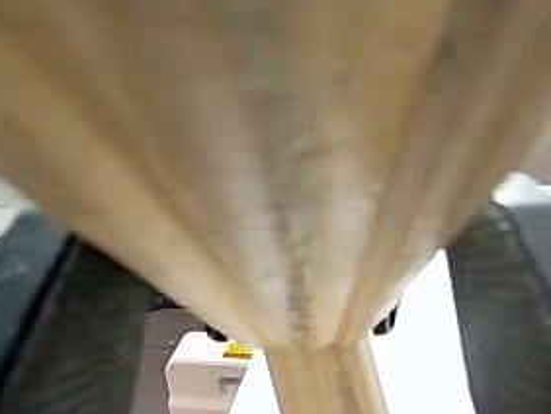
Which of the surface at [550, 32] and the surface at [348, 268] is at the front, depth-wise?
=> The surface at [550, 32].
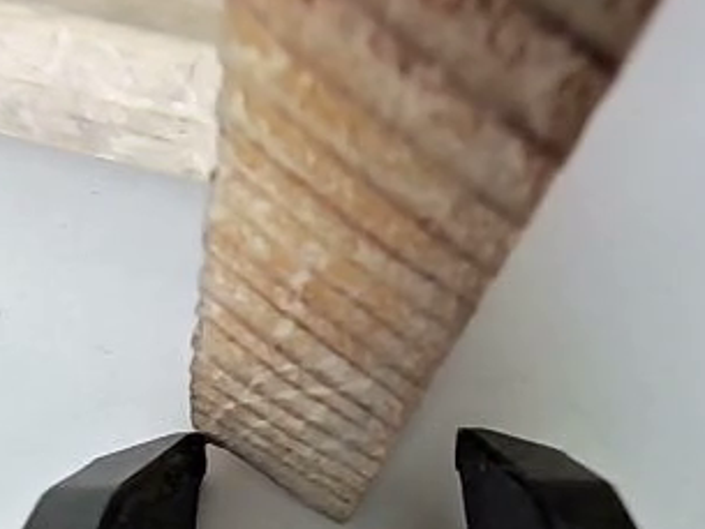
Which of the surface at [613, 518] and the surface at [209, 444] is at the front, depth-wise?
=> The surface at [613, 518].
